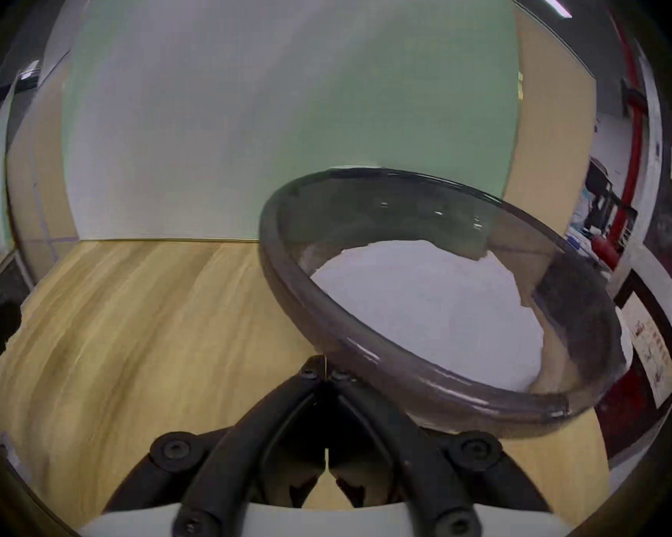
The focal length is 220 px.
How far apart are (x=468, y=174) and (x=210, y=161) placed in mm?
450

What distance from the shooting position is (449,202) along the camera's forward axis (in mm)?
320

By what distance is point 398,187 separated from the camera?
0.311 meters

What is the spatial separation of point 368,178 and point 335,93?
0.143m

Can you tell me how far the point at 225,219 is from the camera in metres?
0.360

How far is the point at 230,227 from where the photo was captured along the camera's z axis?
0.370 metres

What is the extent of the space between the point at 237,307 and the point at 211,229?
0.640 feet

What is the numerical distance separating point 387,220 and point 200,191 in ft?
1.067

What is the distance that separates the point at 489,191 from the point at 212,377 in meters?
0.524

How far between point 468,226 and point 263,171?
35.2 cm

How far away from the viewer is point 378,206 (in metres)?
0.306

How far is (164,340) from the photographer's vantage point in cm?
20.5

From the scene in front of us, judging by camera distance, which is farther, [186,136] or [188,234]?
[188,234]

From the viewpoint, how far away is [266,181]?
329mm

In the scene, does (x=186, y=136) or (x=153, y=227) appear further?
(x=153, y=227)

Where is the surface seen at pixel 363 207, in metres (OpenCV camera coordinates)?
(0.039, -0.085, 0.295)

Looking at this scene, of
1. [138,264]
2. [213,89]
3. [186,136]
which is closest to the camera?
[213,89]

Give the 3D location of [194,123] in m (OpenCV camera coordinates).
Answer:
(-0.230, -0.240, 0.256)

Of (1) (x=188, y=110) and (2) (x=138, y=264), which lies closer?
(1) (x=188, y=110)

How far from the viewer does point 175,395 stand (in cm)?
15.8

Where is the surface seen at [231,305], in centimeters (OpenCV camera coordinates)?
(-14.0, 5.0, 26.8)

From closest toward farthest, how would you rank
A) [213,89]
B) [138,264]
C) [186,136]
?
[213,89] < [186,136] < [138,264]

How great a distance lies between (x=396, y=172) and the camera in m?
0.307
